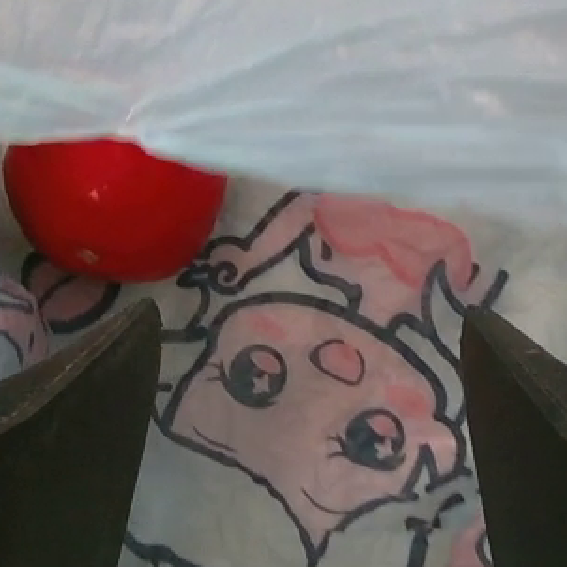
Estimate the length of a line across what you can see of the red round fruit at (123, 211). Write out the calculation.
Physical size ≈ 6.9 cm
Edges: (7, 190), (212, 228)
Size in pixels = √((212 - 7)² + (228 - 190)²) = 208 px
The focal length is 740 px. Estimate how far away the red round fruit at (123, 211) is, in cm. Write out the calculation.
Depth = focal length × physical size / size in pixels = 740 × 6.9 / 208 = 24.5 cm
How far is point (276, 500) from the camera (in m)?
0.27
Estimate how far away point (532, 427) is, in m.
0.09
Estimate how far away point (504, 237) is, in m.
0.28
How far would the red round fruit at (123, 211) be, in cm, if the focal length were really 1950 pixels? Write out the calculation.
Depth = focal length × physical size / size in pixels = 1950 × 6.9 / 208 = 64.7 cm
